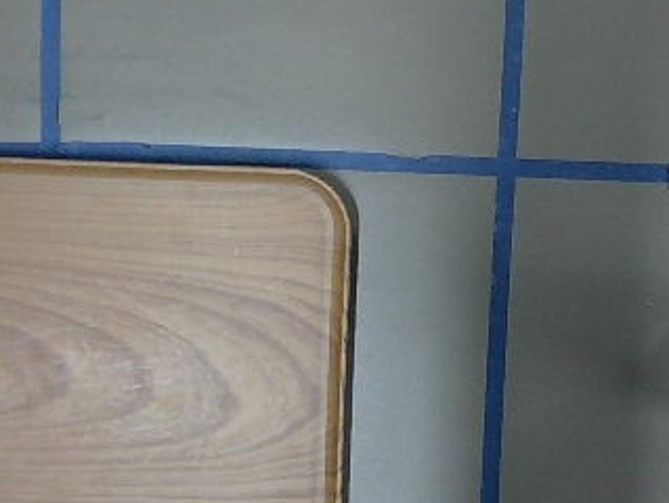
The distance between the camera and the point at (x=164, y=32) comes out to 20.2 inches.
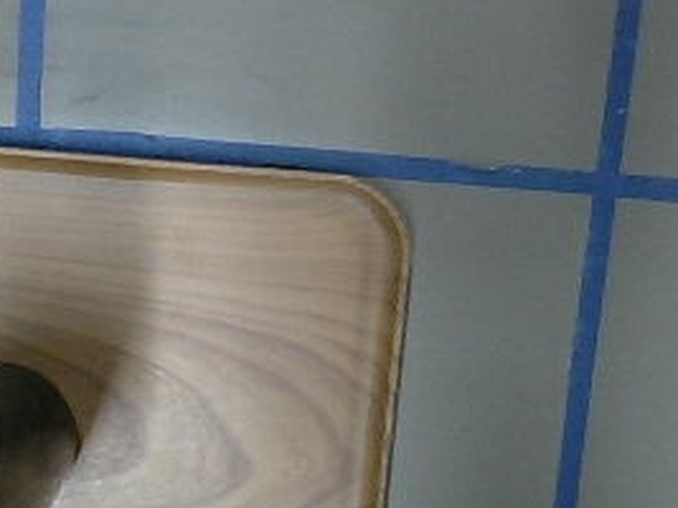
The distance between the camera and the point at (x=453, y=450) comes out to 20.0 inches.
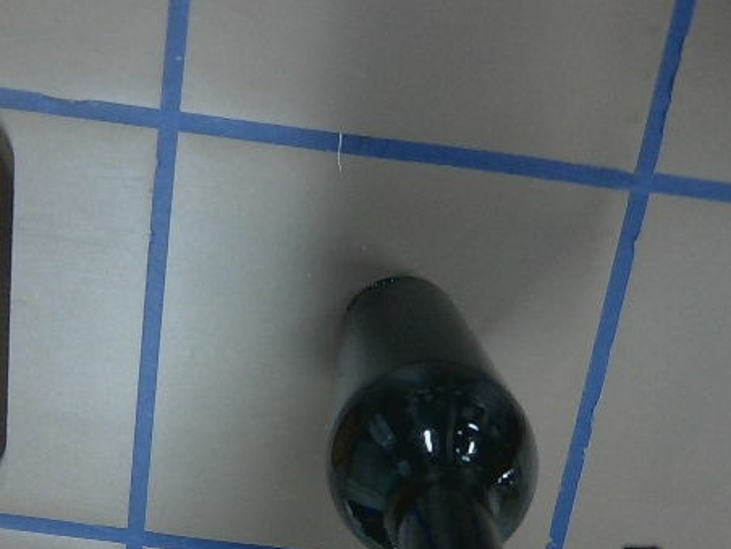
The distance between the camera and the point at (x=215, y=473) comes out to 16.5 inches.
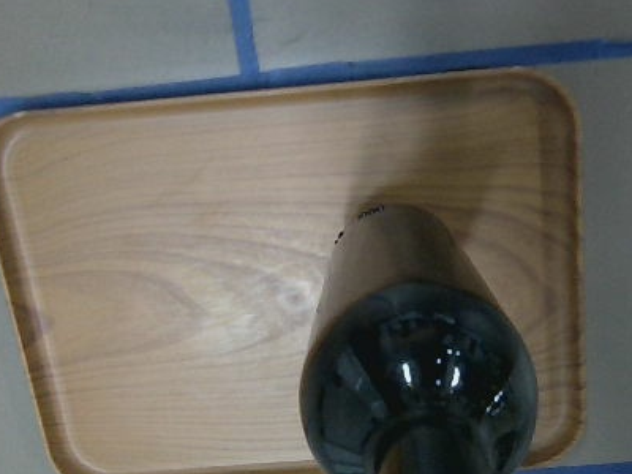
The distance between the camera and the point at (x=411, y=430) comes out to 7.0 inches.
